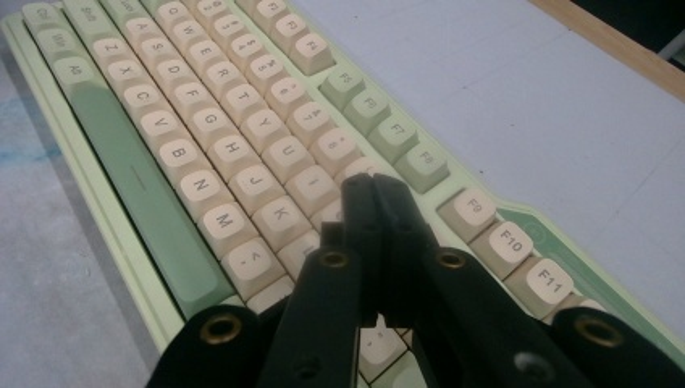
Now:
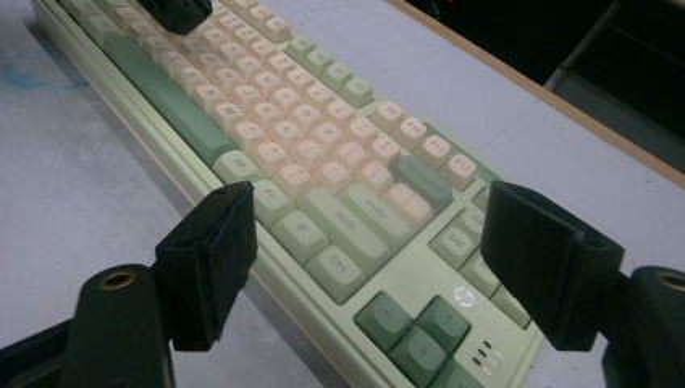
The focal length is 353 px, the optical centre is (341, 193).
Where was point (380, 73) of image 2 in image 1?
[460, 91]
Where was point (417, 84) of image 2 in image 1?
[513, 106]
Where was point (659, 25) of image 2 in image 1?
out of view
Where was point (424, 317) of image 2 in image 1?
out of view
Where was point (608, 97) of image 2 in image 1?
out of view
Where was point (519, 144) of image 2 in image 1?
[669, 206]
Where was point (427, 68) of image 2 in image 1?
[528, 75]
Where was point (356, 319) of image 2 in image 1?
out of view
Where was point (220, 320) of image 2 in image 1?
on the gripper
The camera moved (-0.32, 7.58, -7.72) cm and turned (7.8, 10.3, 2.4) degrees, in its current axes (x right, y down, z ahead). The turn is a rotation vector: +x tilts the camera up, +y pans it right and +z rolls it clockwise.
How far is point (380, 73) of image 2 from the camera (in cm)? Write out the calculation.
Same point in image 1: (460, 91)
Lens distortion: small
Corrected for the turn = (460, 91) rotated by (-7.8, -10.3, -2.4) degrees = (387, 141)
Disparity in y = 141 - 73 = 68 px
Pixels from centre = 141 - 193 = -52 px
Depth = (focal length * move down - pixels from centre * move ahead) / disparity = (353 * 7.58 - (-52) * (-7.72)) / 68 = (2675.74 - 401.44) / 68 = 2274.3 / 68 = 33.4 cm
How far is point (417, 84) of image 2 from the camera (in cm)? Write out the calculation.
Same point in image 1: (513, 106)
Lens distortion: small
Corrected for the turn = (513, 106) rotated by (-7.8, -10.3, -2.4) degrees = (435, 154)
Disparity in y = 154 - 84 = 70 px
Pixels from centre = 154 - 193 = -39 px
Depth = (focal length * move down - pixels from centre * move ahead) / disparity = (353 * 7.58 - (-39) * (-7.72)) / 70 = (2675.74 - 301.08) / 70 = 2374.66 / 70 = 33.9 cm
